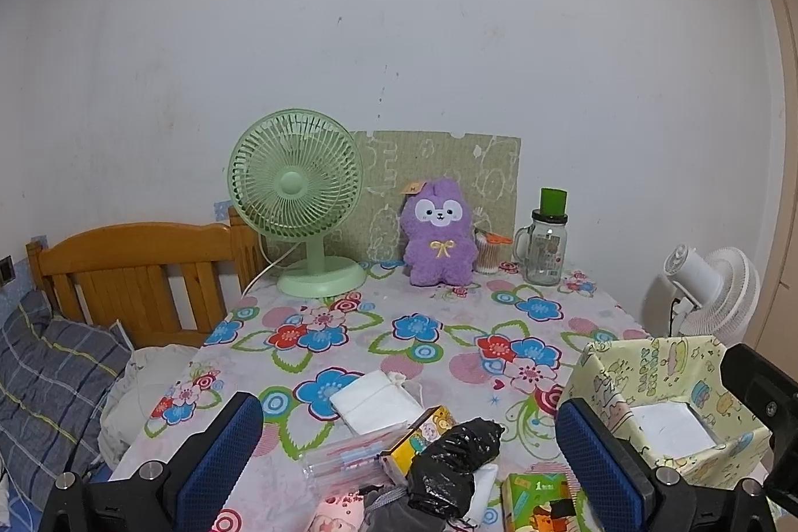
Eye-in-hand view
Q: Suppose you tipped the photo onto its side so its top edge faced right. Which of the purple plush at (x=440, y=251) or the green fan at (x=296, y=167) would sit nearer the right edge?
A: the green fan
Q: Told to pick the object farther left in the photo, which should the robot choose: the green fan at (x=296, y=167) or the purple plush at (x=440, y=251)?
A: the green fan
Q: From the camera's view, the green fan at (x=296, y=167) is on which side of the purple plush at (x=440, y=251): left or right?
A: left
